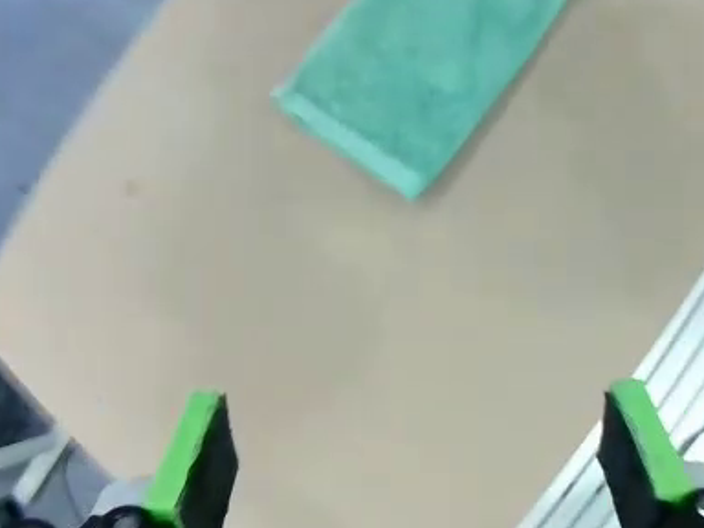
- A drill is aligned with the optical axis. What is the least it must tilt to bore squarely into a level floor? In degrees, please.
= 11
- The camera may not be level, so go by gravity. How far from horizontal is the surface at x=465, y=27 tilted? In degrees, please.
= 1
